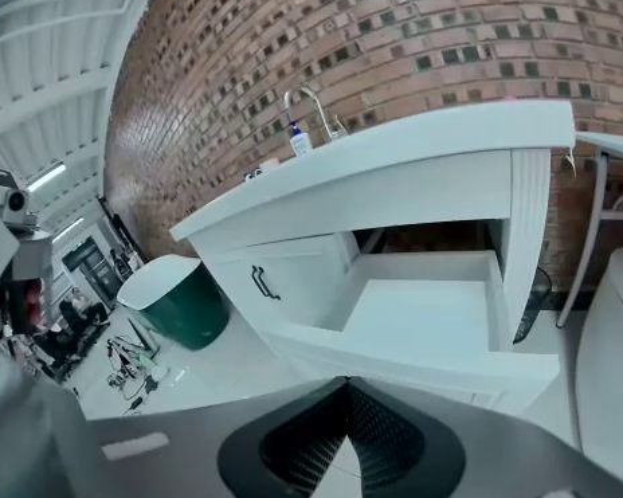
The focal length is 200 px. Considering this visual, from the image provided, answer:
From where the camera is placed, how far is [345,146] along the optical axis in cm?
26.5

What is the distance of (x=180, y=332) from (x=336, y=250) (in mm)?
1419

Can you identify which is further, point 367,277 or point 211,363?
point 211,363

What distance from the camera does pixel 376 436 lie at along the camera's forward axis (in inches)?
2.36

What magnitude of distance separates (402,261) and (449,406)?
0.321 metres

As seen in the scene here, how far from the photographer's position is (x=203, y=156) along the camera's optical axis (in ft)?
4.469

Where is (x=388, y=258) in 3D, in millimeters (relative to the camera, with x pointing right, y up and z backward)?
(145, -16, -363)

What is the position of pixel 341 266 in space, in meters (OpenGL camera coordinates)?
(0.064, -0.037, -0.426)

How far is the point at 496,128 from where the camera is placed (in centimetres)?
15.2

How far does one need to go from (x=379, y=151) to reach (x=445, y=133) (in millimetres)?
84

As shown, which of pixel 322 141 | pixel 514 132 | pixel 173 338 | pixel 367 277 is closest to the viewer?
pixel 514 132

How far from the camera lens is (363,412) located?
0.072 meters

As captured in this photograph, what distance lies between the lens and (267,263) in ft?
1.842

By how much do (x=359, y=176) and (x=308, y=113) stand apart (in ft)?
2.527

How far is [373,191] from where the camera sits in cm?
30.1

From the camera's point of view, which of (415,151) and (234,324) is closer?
(415,151)

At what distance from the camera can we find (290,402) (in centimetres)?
6.9
